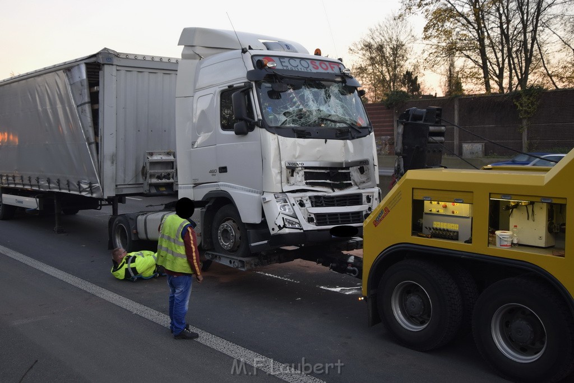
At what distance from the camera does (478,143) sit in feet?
83.1

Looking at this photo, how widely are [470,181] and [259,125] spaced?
2.96 meters

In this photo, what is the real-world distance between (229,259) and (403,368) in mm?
3042

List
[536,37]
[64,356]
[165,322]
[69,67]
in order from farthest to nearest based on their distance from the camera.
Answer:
[536,37] > [69,67] > [165,322] > [64,356]

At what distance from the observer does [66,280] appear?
8.59 m

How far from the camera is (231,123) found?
750cm

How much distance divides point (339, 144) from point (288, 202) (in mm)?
1107

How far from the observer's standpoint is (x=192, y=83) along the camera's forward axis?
27.2 ft

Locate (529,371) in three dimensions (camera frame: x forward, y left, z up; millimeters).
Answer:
(4559, -2001, -1482)

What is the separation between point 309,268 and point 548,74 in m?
22.4

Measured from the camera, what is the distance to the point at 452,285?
5.12 meters

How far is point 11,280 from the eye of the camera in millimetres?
8508

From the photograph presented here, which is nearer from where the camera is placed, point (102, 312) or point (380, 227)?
point (380, 227)

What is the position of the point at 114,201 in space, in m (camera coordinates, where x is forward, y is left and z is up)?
(10.44, 3.25, -0.18)

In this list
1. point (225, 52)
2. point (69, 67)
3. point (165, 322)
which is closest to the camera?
point (165, 322)

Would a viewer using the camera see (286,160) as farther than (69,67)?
No

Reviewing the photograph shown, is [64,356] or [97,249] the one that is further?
[97,249]

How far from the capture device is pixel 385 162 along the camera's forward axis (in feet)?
94.6

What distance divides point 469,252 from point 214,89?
4368 millimetres

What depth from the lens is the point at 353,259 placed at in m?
6.75

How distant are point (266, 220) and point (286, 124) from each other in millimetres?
1251

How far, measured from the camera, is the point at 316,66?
7.67 metres

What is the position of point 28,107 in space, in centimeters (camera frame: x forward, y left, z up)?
(1223, 571, 186)
